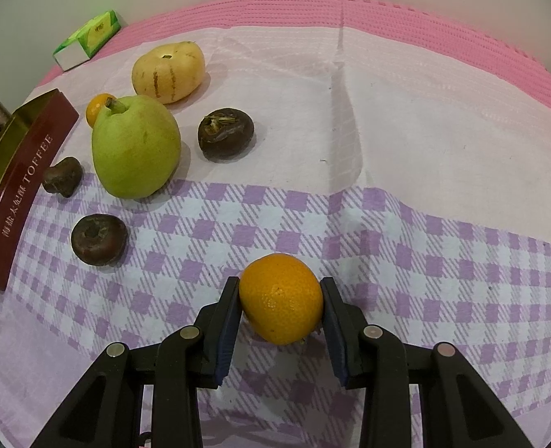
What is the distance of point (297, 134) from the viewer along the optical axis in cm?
16.9

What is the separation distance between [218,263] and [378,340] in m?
0.094

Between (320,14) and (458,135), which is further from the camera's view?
(320,14)

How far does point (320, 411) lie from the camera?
102 millimetres

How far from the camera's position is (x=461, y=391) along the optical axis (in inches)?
1.88

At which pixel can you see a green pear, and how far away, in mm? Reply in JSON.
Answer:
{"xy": [135, 146], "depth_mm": 116}

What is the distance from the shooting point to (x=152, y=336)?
0.407 ft

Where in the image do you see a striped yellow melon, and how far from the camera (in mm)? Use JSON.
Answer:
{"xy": [169, 71], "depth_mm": 159}

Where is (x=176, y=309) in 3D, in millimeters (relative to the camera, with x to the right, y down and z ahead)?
(-56, 48, 130)

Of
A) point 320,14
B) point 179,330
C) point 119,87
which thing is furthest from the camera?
point 320,14

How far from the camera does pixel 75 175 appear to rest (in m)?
0.164

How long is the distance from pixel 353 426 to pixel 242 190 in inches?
5.97

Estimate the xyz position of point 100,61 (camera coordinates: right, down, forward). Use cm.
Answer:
(-30.3, -27.8, 29.0)

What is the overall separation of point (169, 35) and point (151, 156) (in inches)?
11.75

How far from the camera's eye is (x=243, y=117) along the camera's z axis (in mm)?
155

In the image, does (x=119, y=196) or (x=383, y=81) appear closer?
(x=119, y=196)

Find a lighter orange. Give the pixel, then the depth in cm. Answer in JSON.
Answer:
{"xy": [280, 297], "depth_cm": 9.7}

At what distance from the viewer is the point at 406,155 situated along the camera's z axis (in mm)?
154

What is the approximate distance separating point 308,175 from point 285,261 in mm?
67

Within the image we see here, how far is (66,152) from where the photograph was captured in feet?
0.649
